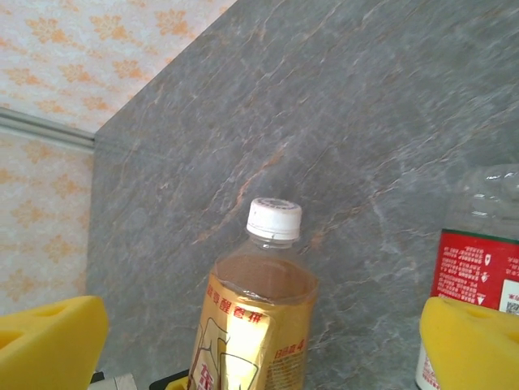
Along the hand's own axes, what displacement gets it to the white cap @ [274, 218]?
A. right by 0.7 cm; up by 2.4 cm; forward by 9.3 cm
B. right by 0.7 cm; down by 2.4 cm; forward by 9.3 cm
B. right by 0.7 cm; down by 2.4 cm; forward by 9.3 cm
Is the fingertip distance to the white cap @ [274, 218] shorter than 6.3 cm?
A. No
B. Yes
A. No
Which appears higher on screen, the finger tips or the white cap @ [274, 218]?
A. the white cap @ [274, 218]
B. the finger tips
A. the white cap @ [274, 218]
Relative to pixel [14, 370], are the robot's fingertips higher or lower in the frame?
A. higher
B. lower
A. higher
